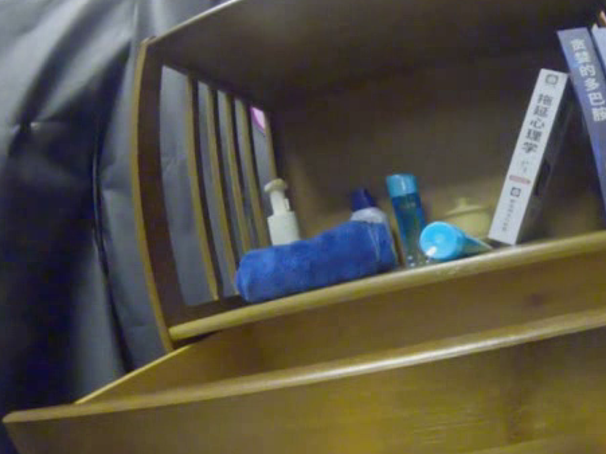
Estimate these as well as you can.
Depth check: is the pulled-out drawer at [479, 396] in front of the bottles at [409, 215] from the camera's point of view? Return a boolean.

true

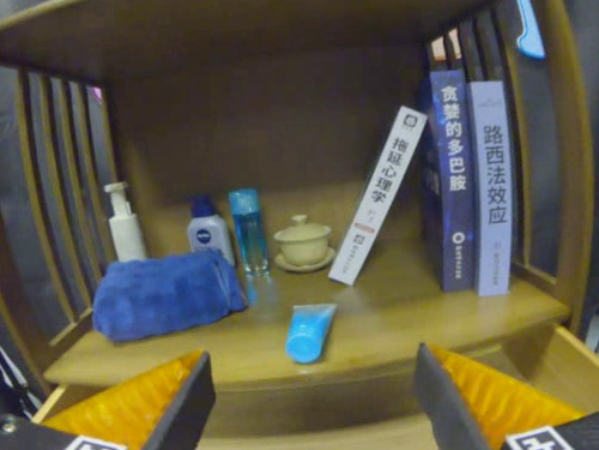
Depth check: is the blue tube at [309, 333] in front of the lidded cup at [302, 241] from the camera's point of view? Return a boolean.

true

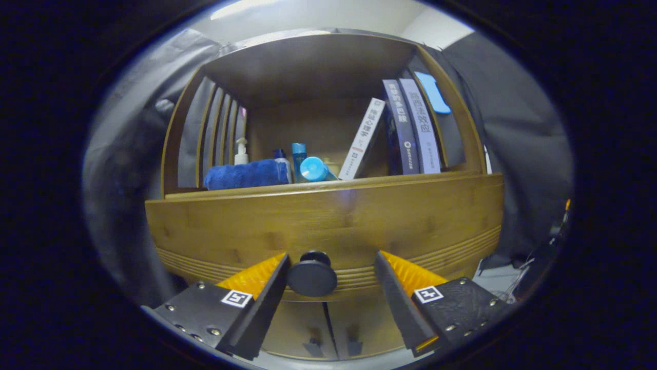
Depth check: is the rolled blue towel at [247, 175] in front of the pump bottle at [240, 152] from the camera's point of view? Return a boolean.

true

